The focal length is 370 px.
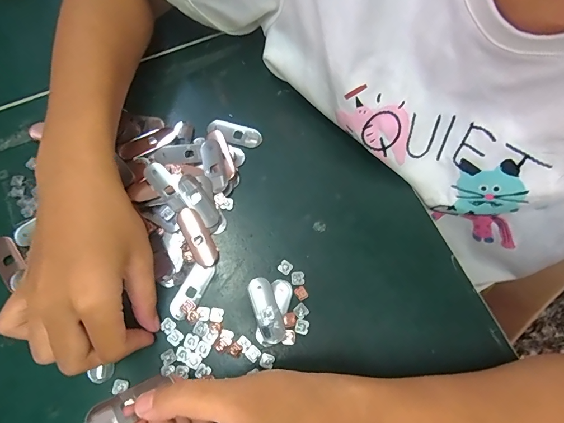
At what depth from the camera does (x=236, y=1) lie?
306 millimetres

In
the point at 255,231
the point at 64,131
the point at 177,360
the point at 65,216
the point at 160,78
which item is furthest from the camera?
the point at 160,78

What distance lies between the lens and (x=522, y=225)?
345mm

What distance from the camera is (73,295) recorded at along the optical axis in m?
0.204

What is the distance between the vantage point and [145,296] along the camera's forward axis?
0.256 meters

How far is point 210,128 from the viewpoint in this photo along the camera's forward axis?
33.0 centimetres

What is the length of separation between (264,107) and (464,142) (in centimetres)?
17.4

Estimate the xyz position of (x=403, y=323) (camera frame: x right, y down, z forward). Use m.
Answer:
(0.094, 0.086, 0.282)

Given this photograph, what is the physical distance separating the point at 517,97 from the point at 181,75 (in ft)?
0.926

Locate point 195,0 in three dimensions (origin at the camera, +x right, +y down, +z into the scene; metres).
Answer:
(-0.074, -0.180, 0.312)

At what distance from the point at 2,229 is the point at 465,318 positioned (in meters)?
0.376

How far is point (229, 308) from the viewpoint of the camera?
282 mm

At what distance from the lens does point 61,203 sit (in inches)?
8.70

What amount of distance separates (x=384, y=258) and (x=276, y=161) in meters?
0.123

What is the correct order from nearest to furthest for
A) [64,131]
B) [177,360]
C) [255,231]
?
[64,131] → [177,360] → [255,231]

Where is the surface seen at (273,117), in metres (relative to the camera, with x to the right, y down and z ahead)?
(-0.008, -0.087, 0.338)

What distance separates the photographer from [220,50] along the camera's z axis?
1.197 feet

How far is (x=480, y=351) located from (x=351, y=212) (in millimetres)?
143

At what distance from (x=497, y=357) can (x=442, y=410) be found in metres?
0.096

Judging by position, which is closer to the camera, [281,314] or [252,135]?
[281,314]

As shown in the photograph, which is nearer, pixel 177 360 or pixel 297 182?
pixel 177 360

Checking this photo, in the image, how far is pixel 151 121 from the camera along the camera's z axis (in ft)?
1.098

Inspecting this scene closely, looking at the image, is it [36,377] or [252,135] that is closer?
[36,377]
